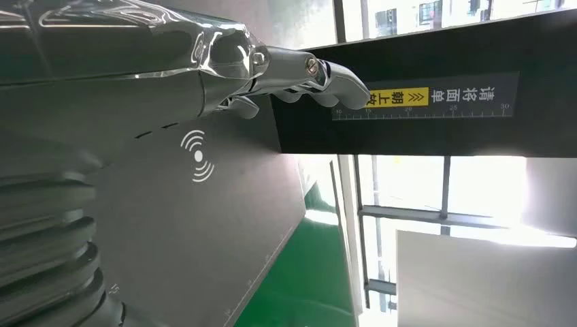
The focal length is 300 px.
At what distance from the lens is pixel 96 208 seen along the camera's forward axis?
6.57 inches

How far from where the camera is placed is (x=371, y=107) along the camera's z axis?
295 millimetres
